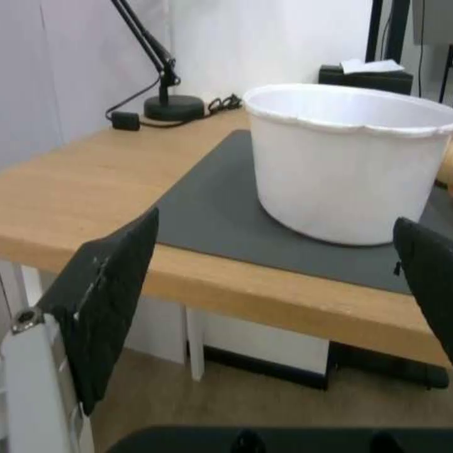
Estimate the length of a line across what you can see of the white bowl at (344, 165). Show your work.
Real span: about 17.5 cm
Opposite edges: (254, 153), (434, 177)
Span in pixels = sqrt((434 - 254)^2 + (177 - 153)^2) = 182 px
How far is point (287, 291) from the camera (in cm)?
25.7
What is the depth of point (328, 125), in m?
0.250
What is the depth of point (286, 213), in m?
0.313
